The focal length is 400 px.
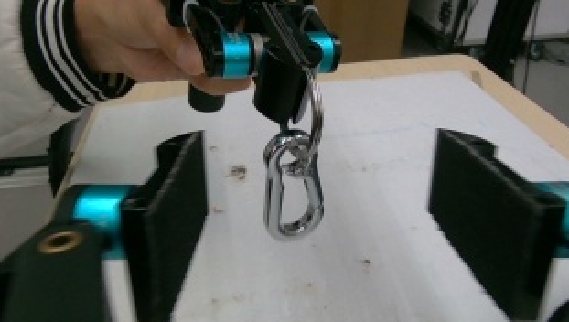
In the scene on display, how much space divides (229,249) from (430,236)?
0.17 meters

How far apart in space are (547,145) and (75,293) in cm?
49.4

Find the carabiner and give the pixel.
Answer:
(289, 191)

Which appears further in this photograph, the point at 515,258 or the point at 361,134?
the point at 361,134

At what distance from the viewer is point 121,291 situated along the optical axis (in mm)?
297

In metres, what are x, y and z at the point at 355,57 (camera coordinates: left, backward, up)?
(-0.372, -2.062, 0.542)

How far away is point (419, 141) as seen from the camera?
44.3cm

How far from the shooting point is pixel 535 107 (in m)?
0.53

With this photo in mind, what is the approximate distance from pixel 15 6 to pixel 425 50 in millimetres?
2183

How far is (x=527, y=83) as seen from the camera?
6.492 ft

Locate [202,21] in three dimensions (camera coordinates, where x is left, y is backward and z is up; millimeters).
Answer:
(31, -147, 53)

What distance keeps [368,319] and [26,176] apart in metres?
1.62

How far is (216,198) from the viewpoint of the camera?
1.232ft

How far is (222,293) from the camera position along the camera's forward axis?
0.30m

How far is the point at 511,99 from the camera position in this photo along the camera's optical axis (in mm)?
547

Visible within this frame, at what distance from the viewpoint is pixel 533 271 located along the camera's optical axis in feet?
0.24

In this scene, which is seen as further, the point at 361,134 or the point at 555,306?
the point at 361,134

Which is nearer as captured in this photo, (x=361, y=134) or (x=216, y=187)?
(x=216, y=187)
